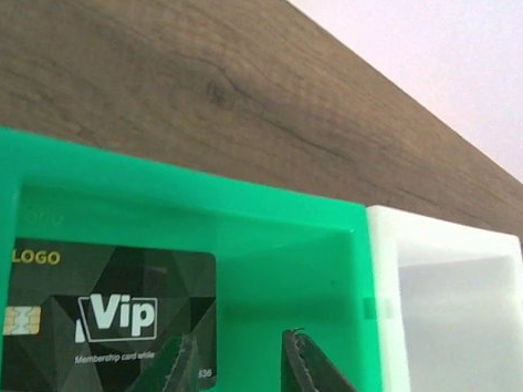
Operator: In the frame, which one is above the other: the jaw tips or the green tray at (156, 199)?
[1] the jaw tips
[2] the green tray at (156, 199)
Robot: [2]
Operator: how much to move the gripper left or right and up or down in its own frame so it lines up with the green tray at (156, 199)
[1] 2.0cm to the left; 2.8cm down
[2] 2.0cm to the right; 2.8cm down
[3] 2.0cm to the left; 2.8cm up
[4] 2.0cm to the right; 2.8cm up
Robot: [3]
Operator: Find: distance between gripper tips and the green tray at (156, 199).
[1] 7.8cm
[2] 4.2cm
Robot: [2]
